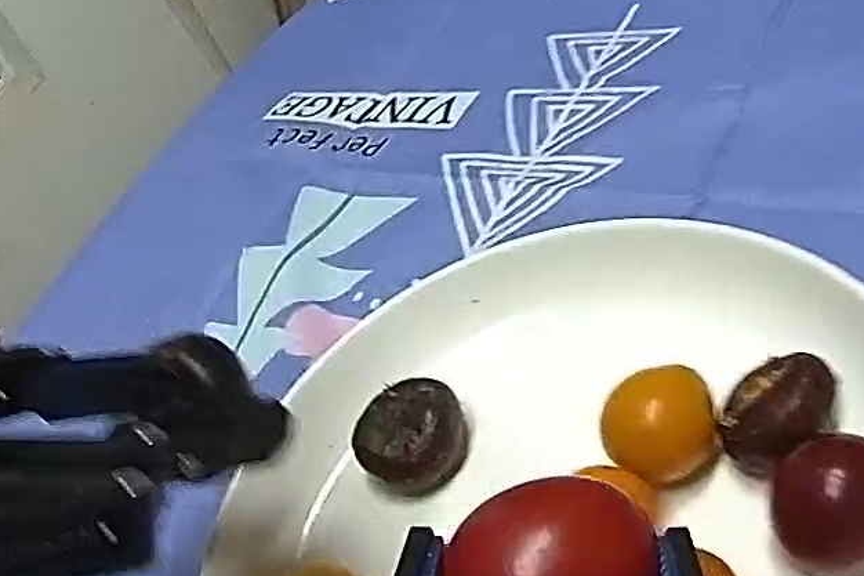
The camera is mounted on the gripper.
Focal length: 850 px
farther from lens, the red fruit at [550, 567] or the orange at [657, 417] ... orange
true distance the red fruit at [550, 567] to the dark wrinkled fruit at [780, 404] (cm) ... 15.4
width (the orange at [657, 417]) (cm) ... 3.5
